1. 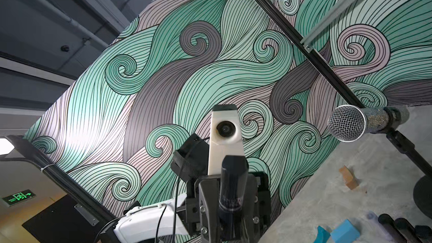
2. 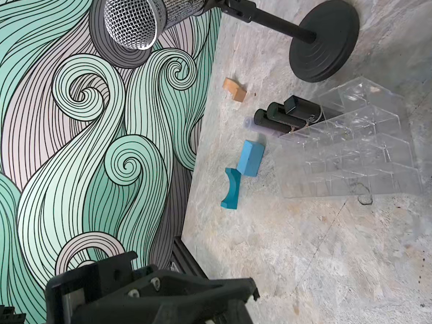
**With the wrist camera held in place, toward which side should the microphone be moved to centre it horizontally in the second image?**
Right.

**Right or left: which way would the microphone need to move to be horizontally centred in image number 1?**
Left.

